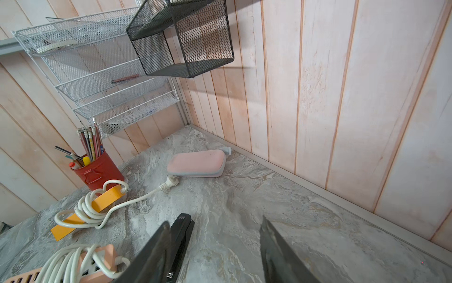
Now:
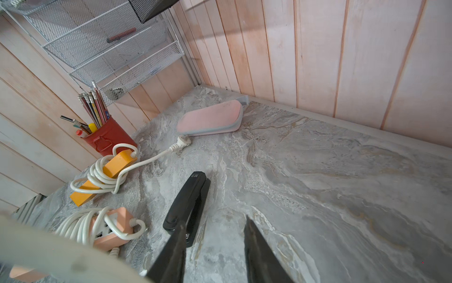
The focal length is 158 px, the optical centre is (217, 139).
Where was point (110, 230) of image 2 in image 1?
[97, 268]
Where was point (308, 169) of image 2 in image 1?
[272, 218]
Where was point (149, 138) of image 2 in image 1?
[137, 172]
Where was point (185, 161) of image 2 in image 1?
[172, 200]
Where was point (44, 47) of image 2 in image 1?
[56, 86]
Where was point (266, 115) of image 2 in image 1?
[244, 166]
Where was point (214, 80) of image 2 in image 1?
[202, 123]
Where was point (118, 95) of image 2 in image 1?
[114, 130]
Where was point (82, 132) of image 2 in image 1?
[75, 164]
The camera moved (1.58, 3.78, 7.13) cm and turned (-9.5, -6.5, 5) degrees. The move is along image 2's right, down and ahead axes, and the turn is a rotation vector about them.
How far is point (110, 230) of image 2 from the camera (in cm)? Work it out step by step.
Same point in image 1: (97, 268)
Lens distortion: small, but non-square pixels can throw off triangulation
Depth ≈ 26.6 cm
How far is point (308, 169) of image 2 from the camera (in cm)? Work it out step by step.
Same point in image 1: (272, 218)
Lens distortion: small, but non-square pixels can throw off triangulation
Depth ≈ 23.5 cm
